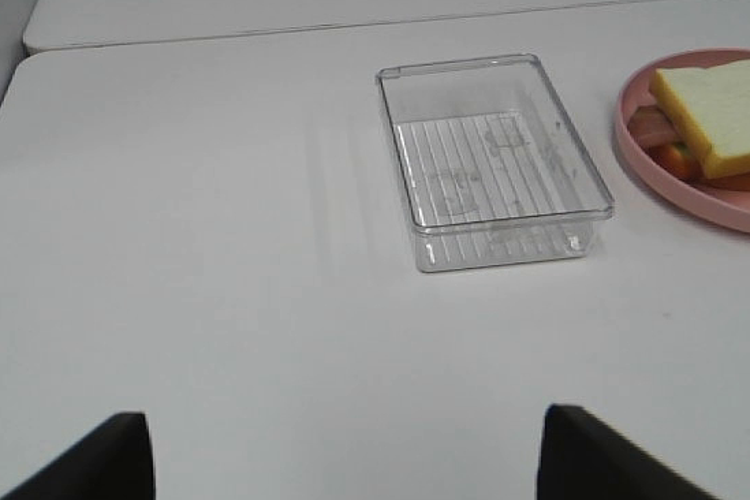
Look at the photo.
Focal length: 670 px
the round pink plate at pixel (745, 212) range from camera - 47 cm.
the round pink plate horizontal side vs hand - Right.
